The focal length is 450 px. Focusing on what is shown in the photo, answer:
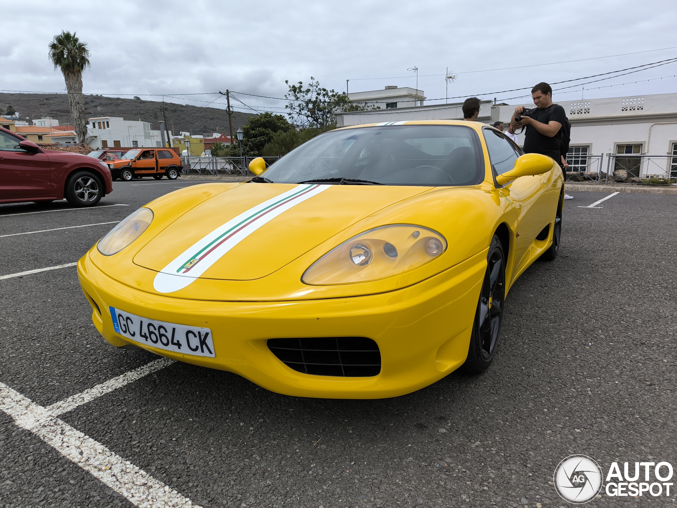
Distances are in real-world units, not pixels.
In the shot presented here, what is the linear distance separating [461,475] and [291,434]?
584 millimetres

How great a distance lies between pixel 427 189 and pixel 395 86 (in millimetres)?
59419

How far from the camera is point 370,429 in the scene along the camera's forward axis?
5.38 ft

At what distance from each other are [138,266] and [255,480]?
92 centimetres

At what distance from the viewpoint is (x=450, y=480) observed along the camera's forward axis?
1.38 metres

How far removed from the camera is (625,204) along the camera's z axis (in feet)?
25.1

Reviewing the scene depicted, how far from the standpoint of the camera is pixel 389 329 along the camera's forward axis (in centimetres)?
141

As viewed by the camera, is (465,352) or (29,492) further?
(465,352)

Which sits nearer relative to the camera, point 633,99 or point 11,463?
point 11,463

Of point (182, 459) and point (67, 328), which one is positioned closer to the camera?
point (182, 459)

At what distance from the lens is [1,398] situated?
1826 mm

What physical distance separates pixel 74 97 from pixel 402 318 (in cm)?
3187

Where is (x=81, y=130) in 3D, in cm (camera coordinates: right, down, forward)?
(-1615, -780, 2861)

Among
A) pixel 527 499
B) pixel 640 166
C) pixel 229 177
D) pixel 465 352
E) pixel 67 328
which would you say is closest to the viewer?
pixel 527 499

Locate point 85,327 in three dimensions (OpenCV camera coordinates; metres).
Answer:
(-1.41, 0.41, 2.54)

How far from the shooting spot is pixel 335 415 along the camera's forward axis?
5.67 feet

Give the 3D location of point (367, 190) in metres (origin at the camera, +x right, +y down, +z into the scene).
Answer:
(0.14, -0.30, 2.16)

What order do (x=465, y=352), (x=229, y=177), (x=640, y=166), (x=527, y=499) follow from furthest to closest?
(x=229, y=177), (x=640, y=166), (x=465, y=352), (x=527, y=499)

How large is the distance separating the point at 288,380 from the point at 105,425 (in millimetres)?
725

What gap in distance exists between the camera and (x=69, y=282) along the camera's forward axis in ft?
11.1

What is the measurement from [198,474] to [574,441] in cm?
124

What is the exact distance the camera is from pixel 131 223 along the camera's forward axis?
220 cm

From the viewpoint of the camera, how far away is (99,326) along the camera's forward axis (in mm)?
1864
